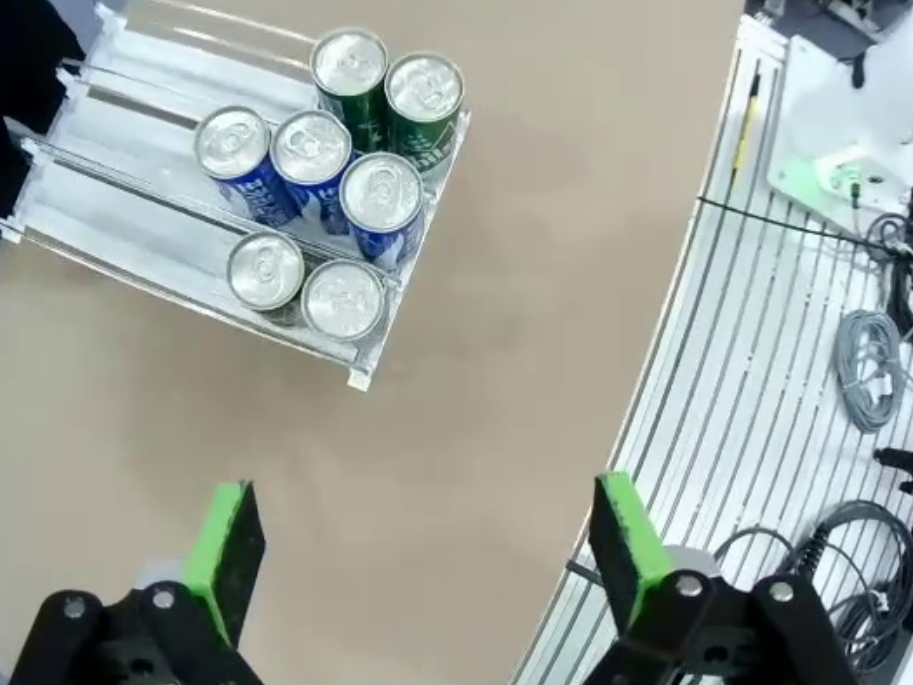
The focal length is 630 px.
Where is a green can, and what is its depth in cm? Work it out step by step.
Location: (421, 80)
Edges: (390, 112), (458, 112)
Size in pixels = 458 - 390 = 68 px
Physical size: about 4.4 cm
Depth = focal length * physical size / size in pixels = 630 * 4.4 / 68 = 40.8 cm
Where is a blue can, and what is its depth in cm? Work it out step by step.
Location: (379, 190)
Edges: (345, 212), (421, 212)
Size in pixels = 421 - 345 = 76 px
Physical size: about 4.7 cm
Depth = focal length * physical size / size in pixels = 630 * 4.7 / 76 = 39.0 cm
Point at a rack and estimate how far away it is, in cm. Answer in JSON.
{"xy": [117, 195], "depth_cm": 51.0}
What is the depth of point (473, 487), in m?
0.497
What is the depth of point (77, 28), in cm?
149.1
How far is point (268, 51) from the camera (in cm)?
53.8
